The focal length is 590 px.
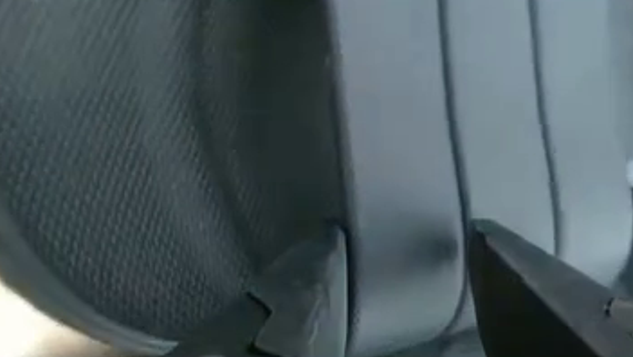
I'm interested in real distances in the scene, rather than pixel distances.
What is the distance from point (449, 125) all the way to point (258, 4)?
0.143 ft

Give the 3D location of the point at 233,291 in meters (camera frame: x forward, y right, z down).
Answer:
(0.113, -0.015, 0.021)

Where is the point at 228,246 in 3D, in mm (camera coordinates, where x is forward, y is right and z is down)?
(113, -16, 13)

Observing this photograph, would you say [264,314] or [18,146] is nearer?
[264,314]

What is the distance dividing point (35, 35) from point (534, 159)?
0.321 feet

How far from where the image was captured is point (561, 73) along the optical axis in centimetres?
12.6

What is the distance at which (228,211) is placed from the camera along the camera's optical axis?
11.2 centimetres

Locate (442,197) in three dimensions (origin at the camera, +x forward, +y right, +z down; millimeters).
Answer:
(112, 25, 4)

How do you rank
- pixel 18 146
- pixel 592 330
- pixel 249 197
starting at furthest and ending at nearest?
1. pixel 249 197
2. pixel 18 146
3. pixel 592 330

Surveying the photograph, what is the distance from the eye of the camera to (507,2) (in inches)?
4.68

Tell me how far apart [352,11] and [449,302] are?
2.28 inches

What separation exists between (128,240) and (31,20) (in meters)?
0.039

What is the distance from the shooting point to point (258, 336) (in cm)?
6.5

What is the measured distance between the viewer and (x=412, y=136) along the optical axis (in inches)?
4.26

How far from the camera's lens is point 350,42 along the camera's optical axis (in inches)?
4.01

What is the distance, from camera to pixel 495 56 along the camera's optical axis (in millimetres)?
118

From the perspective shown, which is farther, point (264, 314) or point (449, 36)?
point (449, 36)

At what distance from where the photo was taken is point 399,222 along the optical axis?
10.7 centimetres

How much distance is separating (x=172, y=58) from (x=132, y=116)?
1.3 cm

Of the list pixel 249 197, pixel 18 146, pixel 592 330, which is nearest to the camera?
pixel 592 330

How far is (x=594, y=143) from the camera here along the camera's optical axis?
12.9cm
